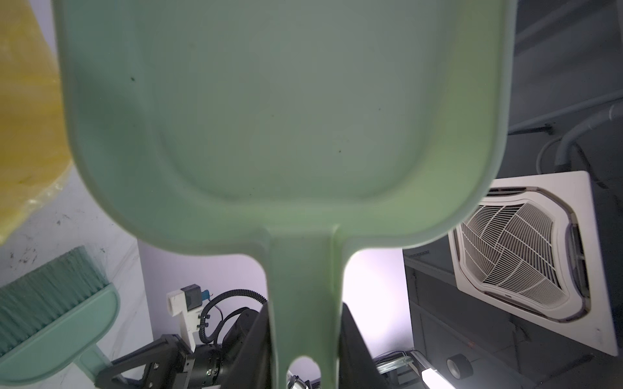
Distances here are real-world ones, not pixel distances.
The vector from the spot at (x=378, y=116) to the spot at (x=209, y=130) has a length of seven centimetres.
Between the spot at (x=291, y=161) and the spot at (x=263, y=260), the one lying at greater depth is the spot at (x=291, y=161).
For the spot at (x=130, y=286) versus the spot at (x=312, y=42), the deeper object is the spot at (x=130, y=286).
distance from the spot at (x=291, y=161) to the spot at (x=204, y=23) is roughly six centimetres
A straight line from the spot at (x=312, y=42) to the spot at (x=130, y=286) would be seventy-seven centimetres long.
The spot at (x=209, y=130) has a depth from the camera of nine centimetres.
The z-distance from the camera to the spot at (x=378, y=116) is nine centimetres.
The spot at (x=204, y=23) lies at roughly eight centimetres from the camera.
